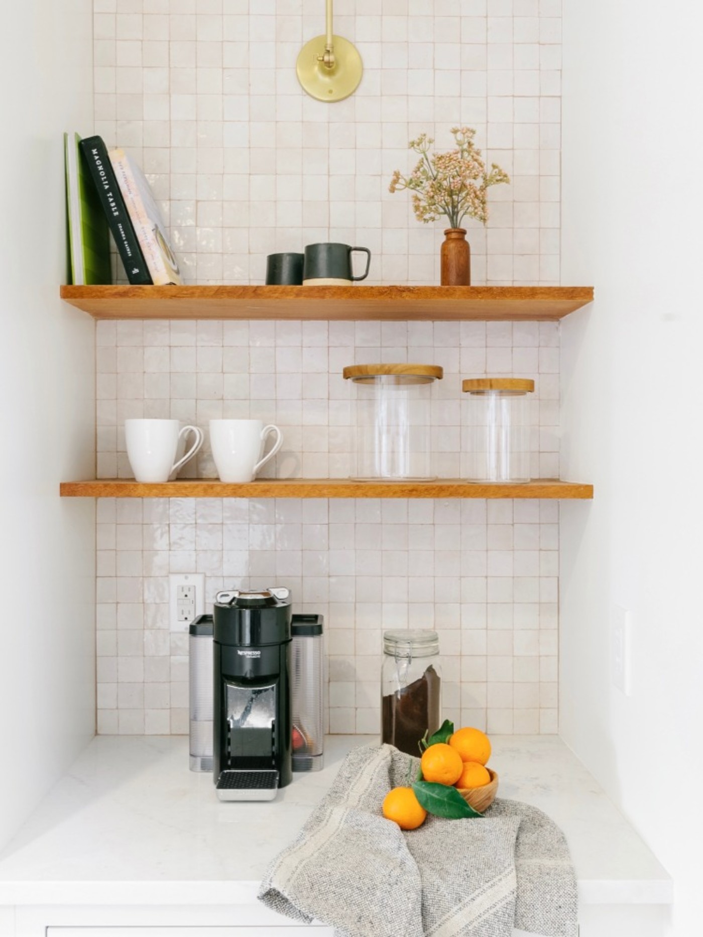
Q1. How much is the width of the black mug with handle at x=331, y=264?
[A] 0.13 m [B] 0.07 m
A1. [B]

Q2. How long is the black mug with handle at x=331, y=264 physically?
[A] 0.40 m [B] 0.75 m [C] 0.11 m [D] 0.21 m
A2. [C]

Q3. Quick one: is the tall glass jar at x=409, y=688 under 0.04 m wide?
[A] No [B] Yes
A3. [A]

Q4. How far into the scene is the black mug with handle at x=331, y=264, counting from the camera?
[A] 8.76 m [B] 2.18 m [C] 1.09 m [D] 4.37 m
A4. [B]

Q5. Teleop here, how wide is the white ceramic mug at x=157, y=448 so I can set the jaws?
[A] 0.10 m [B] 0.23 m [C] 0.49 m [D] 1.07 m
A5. [A]

